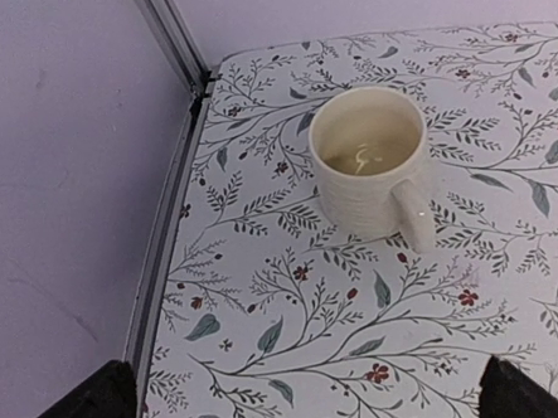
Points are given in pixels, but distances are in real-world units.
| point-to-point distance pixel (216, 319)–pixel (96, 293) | 12.3 cm |
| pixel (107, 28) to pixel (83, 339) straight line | 31.0 cm |
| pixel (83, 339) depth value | 36.0 cm |
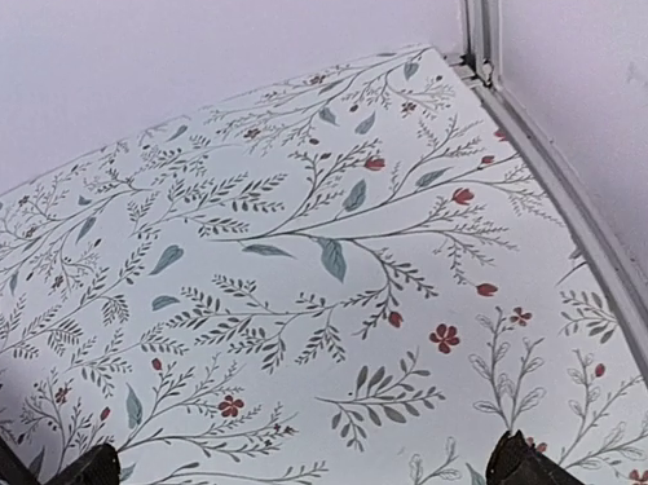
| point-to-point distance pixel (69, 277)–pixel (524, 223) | 35.9 cm |
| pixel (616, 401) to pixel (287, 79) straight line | 40.3 cm |
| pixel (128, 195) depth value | 38.3 cm |
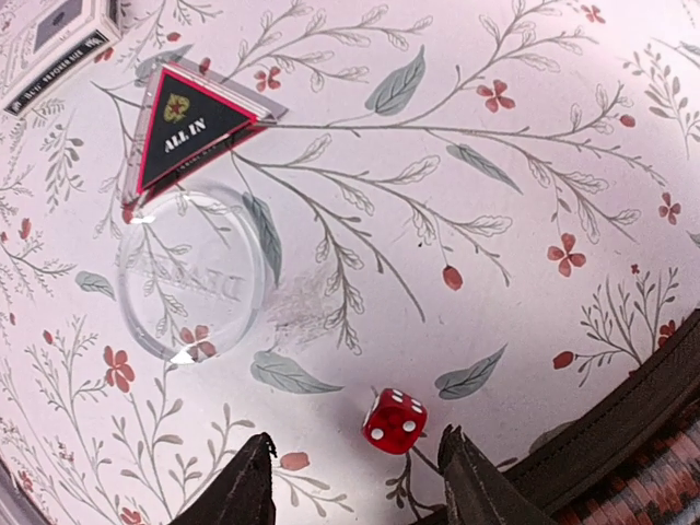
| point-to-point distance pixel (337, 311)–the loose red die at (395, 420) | 4.0 cm |
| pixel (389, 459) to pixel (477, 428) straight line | 3.2 cm |
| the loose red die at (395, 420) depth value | 10.1 cm |
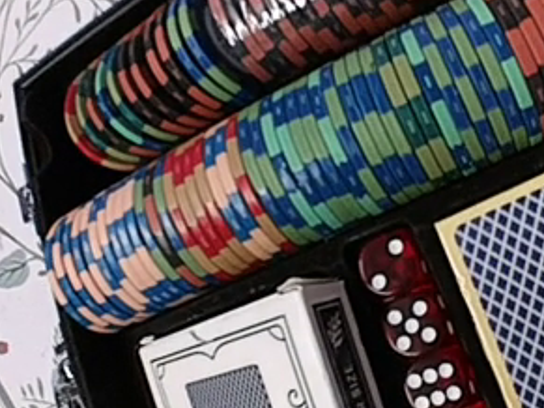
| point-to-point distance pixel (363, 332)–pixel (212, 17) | 9.0 cm |
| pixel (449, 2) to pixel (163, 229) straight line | 8.9 cm |
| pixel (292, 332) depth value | 14.8 cm |
